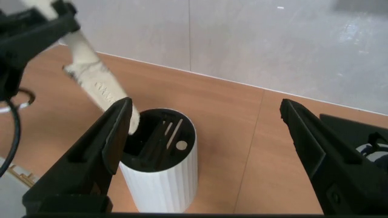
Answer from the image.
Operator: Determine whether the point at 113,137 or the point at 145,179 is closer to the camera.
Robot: the point at 113,137
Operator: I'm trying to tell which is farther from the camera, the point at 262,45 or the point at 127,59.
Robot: the point at 127,59
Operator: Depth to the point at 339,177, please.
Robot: 8 cm
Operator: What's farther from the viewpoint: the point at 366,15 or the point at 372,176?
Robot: the point at 366,15
